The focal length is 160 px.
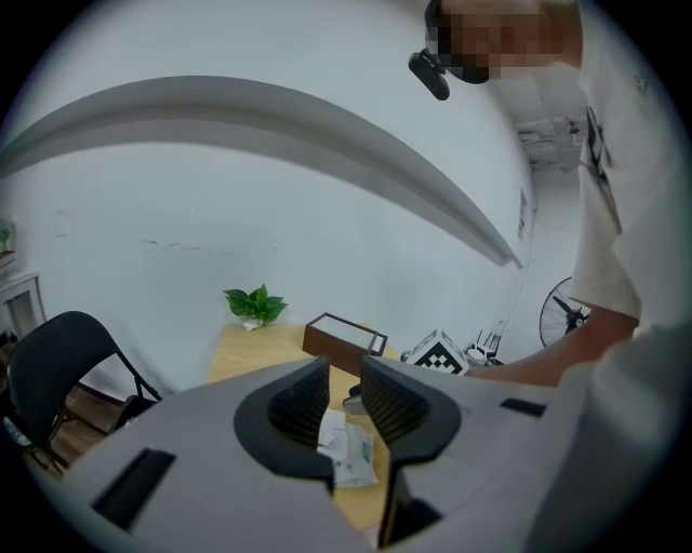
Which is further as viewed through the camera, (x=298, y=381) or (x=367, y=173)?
(x=367, y=173)

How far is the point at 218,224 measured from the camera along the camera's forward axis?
0.448m

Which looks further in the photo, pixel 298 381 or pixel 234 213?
pixel 234 213

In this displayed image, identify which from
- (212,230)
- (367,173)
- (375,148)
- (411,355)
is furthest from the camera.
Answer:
(367,173)

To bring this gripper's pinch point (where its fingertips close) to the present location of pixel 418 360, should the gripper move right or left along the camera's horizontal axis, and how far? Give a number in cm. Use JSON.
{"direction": "right", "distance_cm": 8.9}

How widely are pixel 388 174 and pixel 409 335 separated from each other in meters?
0.916

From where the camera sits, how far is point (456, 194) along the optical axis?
2.314 ft

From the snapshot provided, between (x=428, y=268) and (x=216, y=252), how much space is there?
101.4cm

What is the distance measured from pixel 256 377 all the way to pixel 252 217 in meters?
0.556

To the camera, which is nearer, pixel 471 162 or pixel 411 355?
pixel 411 355

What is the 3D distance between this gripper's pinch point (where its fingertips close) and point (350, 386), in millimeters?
371

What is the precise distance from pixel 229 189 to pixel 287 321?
525mm

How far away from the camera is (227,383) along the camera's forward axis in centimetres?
6.2

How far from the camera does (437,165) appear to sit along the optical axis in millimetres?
555

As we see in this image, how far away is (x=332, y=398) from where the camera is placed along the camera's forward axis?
0.339m

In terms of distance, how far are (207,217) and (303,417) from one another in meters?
0.623

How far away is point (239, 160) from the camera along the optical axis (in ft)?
1.384

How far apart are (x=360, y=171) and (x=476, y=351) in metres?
1.963

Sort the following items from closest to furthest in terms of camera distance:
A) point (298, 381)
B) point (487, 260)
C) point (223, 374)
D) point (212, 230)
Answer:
point (298, 381) < point (223, 374) < point (212, 230) < point (487, 260)

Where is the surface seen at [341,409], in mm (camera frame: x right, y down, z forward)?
(-12, 305, 308)

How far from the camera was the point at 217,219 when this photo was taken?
1.453 ft

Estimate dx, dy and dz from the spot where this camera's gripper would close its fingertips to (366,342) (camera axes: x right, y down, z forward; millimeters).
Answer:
(49, 142, 339)

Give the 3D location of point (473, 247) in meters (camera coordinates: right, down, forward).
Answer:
(0.992, -0.217, 1.083)

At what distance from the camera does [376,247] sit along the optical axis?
71.3 cm

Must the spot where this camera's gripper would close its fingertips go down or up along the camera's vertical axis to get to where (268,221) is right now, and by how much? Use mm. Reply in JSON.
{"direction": "up", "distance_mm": 238}

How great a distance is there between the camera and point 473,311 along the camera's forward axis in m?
1.331

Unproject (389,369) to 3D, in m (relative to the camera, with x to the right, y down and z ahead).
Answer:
(0.026, 0.057, 0.088)
